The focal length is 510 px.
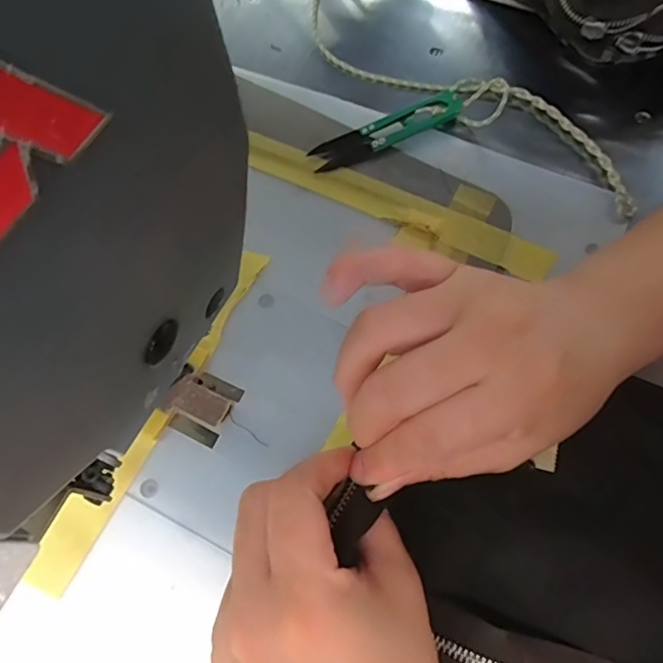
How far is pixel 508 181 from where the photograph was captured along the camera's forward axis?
0.320 metres

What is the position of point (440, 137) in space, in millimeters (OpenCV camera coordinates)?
(72, -128, 336)

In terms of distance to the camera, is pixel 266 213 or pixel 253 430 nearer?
pixel 253 430

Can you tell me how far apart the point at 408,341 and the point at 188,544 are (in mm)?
157

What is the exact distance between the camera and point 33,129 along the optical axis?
0.076m

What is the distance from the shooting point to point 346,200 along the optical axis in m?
0.320

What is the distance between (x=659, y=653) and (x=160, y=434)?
0.248 meters

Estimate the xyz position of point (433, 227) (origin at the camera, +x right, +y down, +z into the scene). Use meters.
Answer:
(0.062, -0.063, 0.309)

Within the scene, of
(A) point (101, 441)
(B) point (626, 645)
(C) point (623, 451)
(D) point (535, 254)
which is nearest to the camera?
(A) point (101, 441)

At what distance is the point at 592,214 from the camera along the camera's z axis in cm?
30.9

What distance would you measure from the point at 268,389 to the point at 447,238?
0.139 meters

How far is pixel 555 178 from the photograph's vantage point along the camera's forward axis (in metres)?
0.323

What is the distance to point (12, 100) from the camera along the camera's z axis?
0.235 ft

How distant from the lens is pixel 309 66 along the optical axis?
36.8cm

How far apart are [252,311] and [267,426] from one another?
68mm

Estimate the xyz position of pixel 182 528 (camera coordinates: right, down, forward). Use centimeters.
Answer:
(-7.3, 9.6, 24.9)

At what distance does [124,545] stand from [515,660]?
184 millimetres

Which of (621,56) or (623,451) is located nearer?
(623,451)

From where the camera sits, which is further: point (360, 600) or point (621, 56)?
point (621, 56)

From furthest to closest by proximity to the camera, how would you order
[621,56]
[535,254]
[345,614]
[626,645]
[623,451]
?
[621,56] → [535,254] → [623,451] → [626,645] → [345,614]

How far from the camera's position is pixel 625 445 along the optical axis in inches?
10.02

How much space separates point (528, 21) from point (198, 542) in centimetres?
42.3

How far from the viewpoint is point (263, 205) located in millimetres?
320
